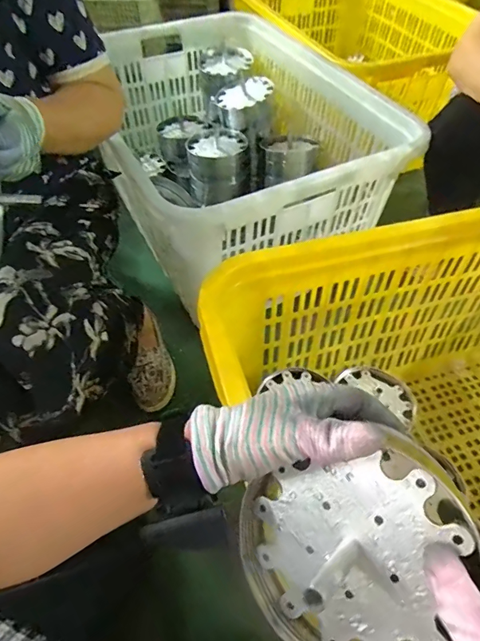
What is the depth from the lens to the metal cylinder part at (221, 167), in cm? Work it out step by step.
Edge pixels: (216, 127), (216, 204)
Real span across the view ≈ 21.2 cm
Apparent span = 204 − 127 = 77 px
Focal length ≈ 420 px
Distance = focal length × real span / apparent span = 420 × 21.2 / 77 = 115.6 cm
